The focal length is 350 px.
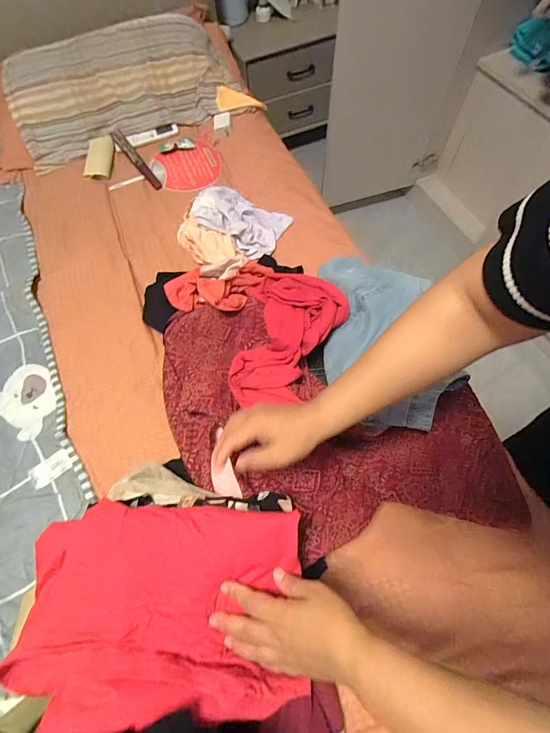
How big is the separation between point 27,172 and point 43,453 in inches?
35.01

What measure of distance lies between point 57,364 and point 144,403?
0.217 metres

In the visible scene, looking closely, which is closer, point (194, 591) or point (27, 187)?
point (194, 591)

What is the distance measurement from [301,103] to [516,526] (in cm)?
176.0

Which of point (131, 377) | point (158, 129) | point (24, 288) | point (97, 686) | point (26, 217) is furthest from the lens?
point (158, 129)

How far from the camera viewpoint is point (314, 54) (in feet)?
4.593

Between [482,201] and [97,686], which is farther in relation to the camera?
[482,201]

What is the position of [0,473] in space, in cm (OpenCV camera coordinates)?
(-51.1, 19.7, 65.1)

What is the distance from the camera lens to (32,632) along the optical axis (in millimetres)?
392

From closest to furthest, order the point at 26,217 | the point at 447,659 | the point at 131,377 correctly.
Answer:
1. the point at 447,659
2. the point at 131,377
3. the point at 26,217

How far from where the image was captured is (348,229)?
1581mm

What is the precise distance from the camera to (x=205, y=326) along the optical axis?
0.610 m

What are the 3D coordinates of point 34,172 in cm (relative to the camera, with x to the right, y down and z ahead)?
(-73.1, -59.2, 102.1)

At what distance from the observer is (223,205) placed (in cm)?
84.2

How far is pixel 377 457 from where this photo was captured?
0.591 metres

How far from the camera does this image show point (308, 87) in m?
1.510

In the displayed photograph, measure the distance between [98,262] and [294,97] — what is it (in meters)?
1.271

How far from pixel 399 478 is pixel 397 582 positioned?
162 mm

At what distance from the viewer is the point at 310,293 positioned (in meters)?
0.638

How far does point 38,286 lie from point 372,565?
922 millimetres

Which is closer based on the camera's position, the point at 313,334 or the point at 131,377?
the point at 313,334

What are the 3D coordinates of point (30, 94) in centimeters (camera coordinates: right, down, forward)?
(-75.3, -83.8, 101.9)

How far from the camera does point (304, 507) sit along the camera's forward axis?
1.704 feet
